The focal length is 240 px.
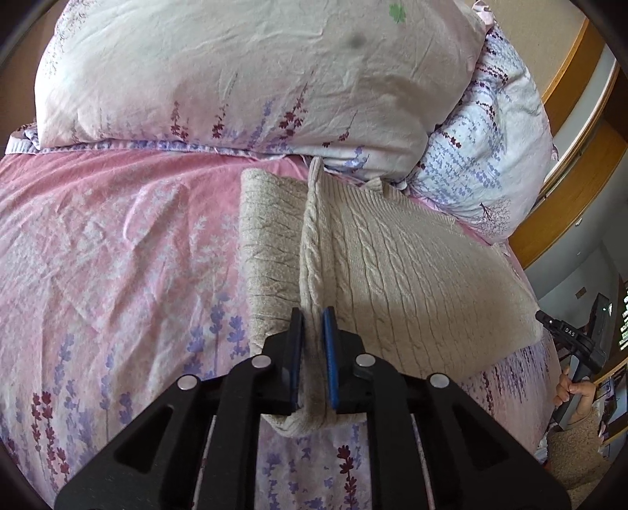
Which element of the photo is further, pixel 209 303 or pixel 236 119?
pixel 236 119

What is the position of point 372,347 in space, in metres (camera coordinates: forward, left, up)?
(0.136, -0.036, -0.055)

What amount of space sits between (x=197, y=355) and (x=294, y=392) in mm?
69

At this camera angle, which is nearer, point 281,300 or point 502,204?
point 281,300

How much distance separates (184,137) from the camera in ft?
0.58

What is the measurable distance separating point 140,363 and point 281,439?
0.273ft

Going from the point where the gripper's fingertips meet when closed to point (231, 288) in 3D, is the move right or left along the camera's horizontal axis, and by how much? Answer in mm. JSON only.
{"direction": "left", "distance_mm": 50}

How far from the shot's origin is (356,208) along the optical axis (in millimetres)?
221

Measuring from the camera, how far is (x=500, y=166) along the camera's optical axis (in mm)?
295

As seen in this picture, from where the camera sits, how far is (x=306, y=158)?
25.0 cm

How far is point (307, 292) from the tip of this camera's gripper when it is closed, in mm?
15

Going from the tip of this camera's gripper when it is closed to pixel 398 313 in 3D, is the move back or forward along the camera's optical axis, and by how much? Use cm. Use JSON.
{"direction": "forward", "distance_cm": 2.7}

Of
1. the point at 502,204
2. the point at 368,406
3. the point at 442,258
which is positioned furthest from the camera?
the point at 502,204

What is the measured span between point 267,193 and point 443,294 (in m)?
0.18

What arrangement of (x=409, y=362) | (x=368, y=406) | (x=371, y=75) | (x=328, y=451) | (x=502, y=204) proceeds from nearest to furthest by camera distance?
(x=368, y=406)
(x=328, y=451)
(x=409, y=362)
(x=371, y=75)
(x=502, y=204)

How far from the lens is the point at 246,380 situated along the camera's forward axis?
2.64 inches

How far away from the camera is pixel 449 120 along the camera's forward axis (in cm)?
27.7

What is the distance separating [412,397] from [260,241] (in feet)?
0.39

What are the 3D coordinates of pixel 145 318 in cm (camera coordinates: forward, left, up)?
(10.5, 9.1, -3.4)

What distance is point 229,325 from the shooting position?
12.8 centimetres

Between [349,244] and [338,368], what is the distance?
0.375 ft

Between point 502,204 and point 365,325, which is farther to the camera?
point 502,204

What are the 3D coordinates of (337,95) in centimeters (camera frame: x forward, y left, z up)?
(17.5, -2.1, 14.0)

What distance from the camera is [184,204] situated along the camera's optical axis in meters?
0.16

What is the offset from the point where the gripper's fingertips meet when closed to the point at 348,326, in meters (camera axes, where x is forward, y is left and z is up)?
(0.004, -0.021, -0.006)

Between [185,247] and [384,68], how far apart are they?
0.22 metres

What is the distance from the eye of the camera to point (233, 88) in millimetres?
145
